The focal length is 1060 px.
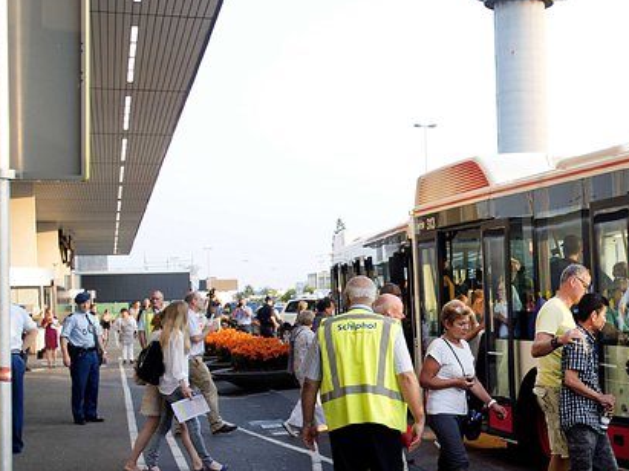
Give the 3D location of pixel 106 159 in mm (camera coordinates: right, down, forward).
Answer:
(-7611, -2786, 39374)

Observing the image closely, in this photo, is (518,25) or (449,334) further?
(518,25)

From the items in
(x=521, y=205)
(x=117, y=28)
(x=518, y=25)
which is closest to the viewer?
(x=521, y=205)

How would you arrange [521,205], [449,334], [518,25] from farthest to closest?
[518,25]
[521,205]
[449,334]

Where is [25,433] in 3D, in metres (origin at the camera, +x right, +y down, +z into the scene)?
(-3.91, 2.68, 14.68)

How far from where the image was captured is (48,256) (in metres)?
77.3

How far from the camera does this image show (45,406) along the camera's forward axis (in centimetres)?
1886

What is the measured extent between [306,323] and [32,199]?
38794 millimetres

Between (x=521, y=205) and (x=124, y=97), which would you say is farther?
(x=124, y=97)

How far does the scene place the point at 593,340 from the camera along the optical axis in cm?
763

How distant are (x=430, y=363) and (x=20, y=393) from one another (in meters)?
6.89

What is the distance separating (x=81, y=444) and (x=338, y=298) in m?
11.7

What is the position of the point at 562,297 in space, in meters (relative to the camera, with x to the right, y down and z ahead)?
(1.90, 0.48, 8.01)

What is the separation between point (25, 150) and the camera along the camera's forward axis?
4.13 m

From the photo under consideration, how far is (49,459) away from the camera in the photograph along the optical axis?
1218cm

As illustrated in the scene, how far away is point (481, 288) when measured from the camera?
11667 millimetres

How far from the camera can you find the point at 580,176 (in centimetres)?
961

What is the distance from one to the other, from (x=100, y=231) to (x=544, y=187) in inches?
2877

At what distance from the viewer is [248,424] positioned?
48.6 ft

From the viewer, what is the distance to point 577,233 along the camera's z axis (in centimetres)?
961

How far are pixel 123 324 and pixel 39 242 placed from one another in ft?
150

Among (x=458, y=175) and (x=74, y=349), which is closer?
(x=458, y=175)

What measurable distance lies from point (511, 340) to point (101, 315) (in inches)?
1535
